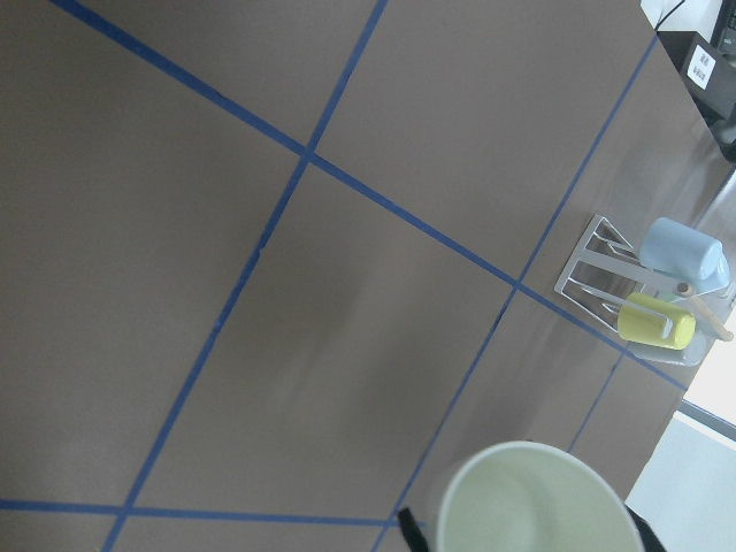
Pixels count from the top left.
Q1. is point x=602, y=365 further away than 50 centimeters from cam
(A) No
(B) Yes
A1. (B) Yes

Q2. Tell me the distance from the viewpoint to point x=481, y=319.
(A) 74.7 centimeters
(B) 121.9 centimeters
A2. (A) 74.7 centimeters

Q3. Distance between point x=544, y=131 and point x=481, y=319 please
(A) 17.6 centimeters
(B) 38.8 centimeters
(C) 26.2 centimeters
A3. (C) 26.2 centimeters

